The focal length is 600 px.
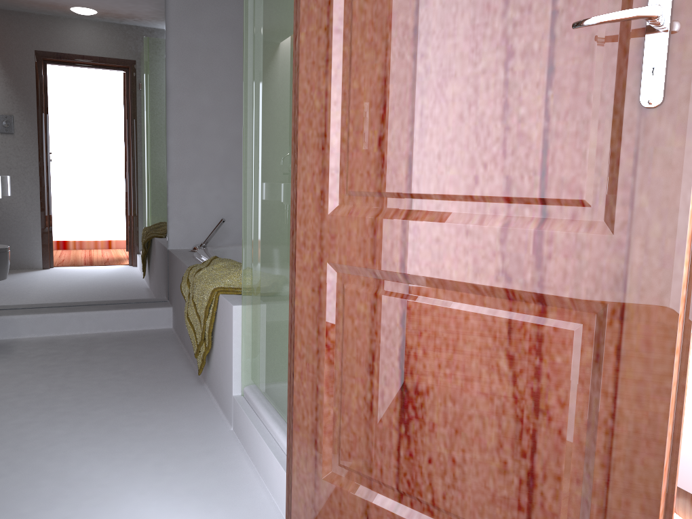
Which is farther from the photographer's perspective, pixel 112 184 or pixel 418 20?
pixel 112 184

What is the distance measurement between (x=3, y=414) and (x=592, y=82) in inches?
90.3

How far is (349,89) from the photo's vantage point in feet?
3.48

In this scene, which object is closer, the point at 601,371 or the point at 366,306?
the point at 601,371

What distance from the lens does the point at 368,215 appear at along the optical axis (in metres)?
1.05

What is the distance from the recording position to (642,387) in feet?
2.52

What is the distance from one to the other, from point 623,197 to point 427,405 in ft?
1.48

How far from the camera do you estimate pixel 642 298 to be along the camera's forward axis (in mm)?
760

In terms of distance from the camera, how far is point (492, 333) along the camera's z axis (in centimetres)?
91

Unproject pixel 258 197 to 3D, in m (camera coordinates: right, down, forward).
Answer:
(-0.29, -0.21, 1.98)

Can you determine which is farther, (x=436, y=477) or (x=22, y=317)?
(x=22, y=317)

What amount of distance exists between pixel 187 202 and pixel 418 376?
117 inches

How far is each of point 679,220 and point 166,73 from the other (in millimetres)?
3374

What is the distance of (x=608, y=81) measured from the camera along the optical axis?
0.78 meters

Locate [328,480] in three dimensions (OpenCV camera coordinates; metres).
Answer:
(-0.03, 0.43, 1.16)

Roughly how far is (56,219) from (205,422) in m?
1.85

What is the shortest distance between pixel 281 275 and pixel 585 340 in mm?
1083

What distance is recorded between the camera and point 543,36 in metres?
0.82

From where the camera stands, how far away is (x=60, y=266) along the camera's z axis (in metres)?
3.46

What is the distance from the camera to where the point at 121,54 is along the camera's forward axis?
11.3 ft

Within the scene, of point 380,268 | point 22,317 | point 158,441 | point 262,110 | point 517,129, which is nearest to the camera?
point 517,129

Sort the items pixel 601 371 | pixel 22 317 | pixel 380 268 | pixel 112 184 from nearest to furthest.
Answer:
pixel 601 371
pixel 380 268
pixel 22 317
pixel 112 184

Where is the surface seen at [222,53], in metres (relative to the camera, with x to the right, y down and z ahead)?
(-0.75, -1.26, 3.69)
